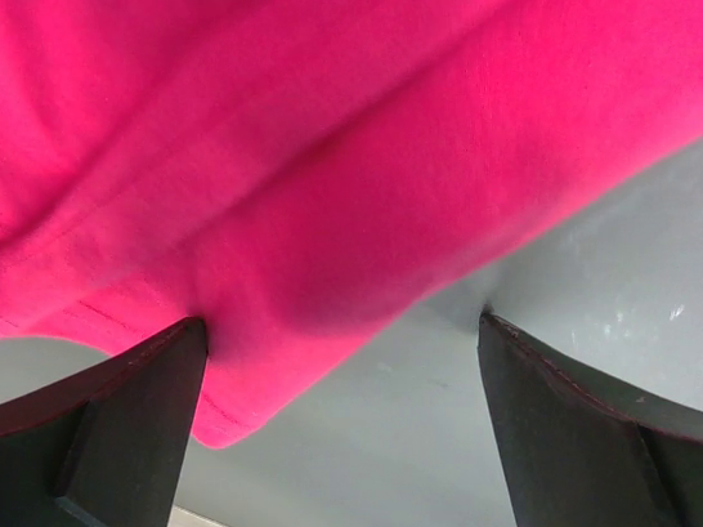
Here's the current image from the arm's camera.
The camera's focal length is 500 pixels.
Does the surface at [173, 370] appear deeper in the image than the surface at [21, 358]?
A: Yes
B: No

B

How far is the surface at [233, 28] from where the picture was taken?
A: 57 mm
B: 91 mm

B

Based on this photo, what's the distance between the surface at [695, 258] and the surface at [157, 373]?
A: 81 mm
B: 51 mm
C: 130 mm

C

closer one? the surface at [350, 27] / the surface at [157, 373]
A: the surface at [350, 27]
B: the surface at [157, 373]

A

